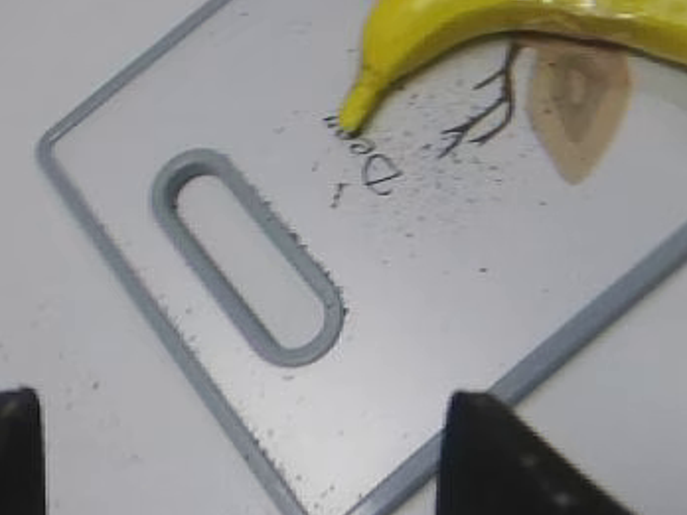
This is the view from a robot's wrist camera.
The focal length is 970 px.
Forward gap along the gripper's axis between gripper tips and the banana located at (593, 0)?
Along the gripper's pointing direction, the banana located at (593, 0) lies ahead of the fingertips by 27.1 centimeters.
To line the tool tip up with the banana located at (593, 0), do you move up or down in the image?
From the wrist cam's viewpoint, getting the tool on the banana located at (593, 0) means going up.
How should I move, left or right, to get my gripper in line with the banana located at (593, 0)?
The side of the gripper that the banana located at (593, 0) is on is the right.
